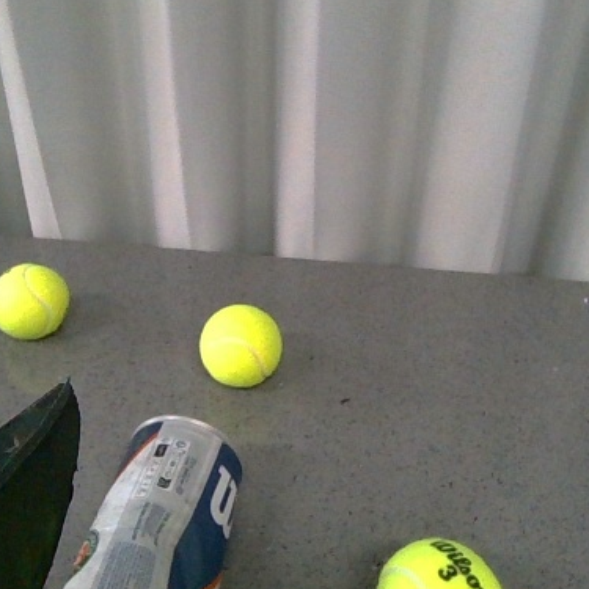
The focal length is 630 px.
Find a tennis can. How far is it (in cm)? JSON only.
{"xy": [146, 578], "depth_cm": 30.1}
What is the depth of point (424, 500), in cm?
42.8
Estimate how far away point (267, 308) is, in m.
0.626
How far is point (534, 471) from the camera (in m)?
0.453
